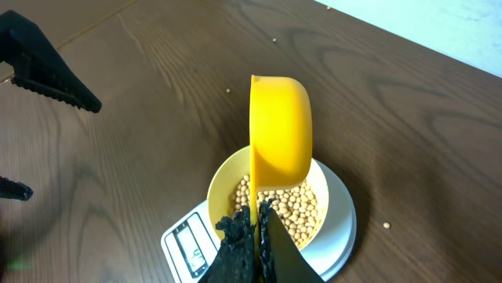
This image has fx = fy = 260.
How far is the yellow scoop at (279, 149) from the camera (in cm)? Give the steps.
Physical span ≈ 2.6 cm
Opposite edges: (251, 149), (311, 149)
Apparent span = 311 - 251 = 60 px
Depth = focal length · physical span / apparent span = 260 · 2.6 / 60 = 11.3 cm
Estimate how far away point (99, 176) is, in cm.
42.7
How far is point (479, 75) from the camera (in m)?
0.344
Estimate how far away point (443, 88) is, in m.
0.348
